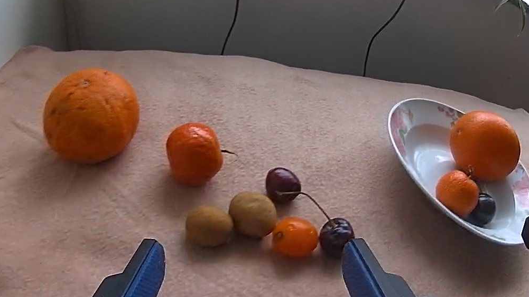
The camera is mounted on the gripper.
1. With x increasing toward the image's left edge, which of the orange @ column 91, row 112 or the tangerine @ column 194, row 150 has the smaller x?
the tangerine
2. Poking the orange @ column 91, row 112 so it drifts toward the tangerine @ column 194, row 150: left or right side, as the camera sees it?
left
3. With the gripper at the image centre, which of its sides is more likely to bump the plate @ column 419, row 124, left or right?
right
